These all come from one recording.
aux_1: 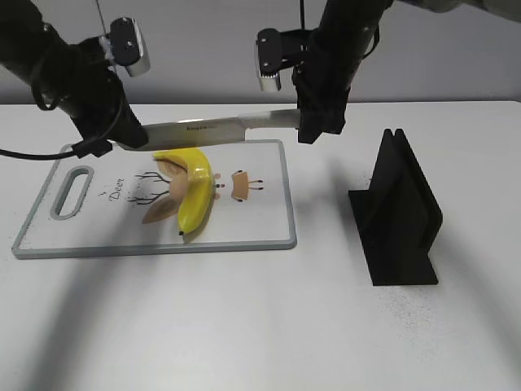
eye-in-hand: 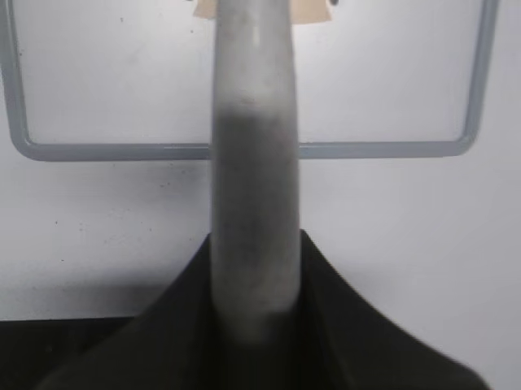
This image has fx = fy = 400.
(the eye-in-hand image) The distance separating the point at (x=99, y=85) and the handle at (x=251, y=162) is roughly 0.128 meters.
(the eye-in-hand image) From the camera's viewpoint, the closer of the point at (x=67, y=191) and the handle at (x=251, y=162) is the handle at (x=251, y=162).
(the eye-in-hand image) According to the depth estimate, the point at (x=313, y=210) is 0.208 meters from the camera.
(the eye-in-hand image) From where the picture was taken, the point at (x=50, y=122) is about 0.184 meters away.
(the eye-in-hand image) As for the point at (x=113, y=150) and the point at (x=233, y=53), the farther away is the point at (x=113, y=150).
